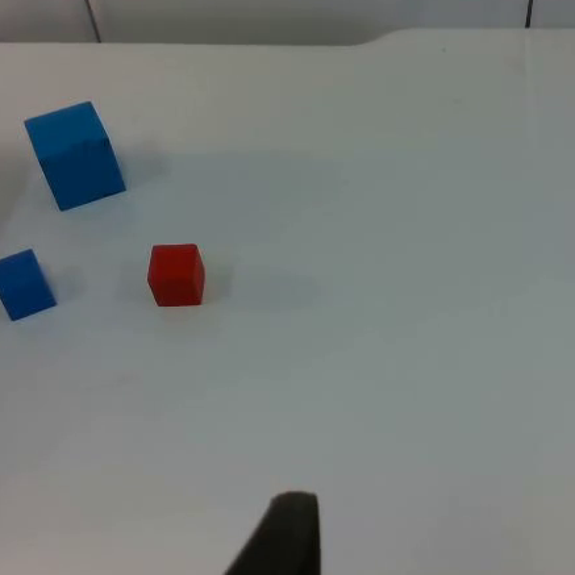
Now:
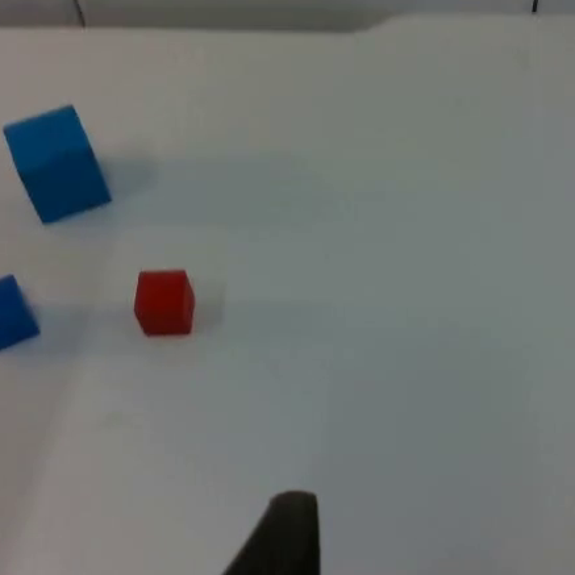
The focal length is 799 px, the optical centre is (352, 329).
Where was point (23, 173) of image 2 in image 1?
[44, 155]
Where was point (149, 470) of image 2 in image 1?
[160, 424]
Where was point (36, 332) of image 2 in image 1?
[53, 303]
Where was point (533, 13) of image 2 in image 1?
[525, 27]
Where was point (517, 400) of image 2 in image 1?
[513, 362]
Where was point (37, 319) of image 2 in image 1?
[54, 290]
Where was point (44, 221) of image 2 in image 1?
[60, 207]
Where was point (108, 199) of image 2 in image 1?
[123, 188]
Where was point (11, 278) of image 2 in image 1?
[30, 252]
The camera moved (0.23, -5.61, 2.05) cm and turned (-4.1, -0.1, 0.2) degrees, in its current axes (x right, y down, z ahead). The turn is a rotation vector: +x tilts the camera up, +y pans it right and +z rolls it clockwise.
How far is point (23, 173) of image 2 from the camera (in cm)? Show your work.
In image 1: (44, 155)
Lens distortion: small
Corrected for the turn = (44, 155) rotated by (4.1, 0.1, -0.2) degrees = (39, 95)
Shift in y = 95 - 173 = -78 px
Pixels from centre = 95 - 329 = -234 px
Depth = (focal length · move down - pixels from centre · move ahead) / shift = (799 · (-5.61) - (-234) · 2.05) / (-78) = (-4482.39 - (-479.7)) / (-78) = -4002.69 / (-78) = 51.3 cm
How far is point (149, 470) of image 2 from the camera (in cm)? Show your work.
In image 1: (160, 424)
Lens distortion: small
Corrected for the turn = (160, 424) rotated by (4.1, 0.1, -0.2) degrees = (163, 367)
Shift in y = 367 - 470 = -103 px
Pixels from centre = 367 - 329 = 38 px
Depth = (focal length · move down - pixels from centre · move ahead) / shift = (799 · (-5.61) - 38 · 2.05) / (-103) = (-4482.39 - 77.9) / (-103) = -4560.29 / (-103) = 44.3 cm
